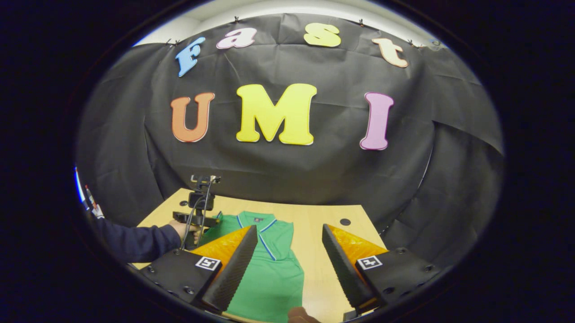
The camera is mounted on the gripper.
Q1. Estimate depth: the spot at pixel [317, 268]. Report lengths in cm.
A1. approximately 34.7 cm

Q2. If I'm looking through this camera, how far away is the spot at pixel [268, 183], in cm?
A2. approximately 70.0 cm

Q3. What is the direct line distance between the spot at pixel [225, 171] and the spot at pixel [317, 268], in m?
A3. approximately 0.640 m

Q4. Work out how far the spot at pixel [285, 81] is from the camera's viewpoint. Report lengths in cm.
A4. approximately 53.6 cm

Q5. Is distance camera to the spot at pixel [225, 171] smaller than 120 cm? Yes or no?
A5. yes

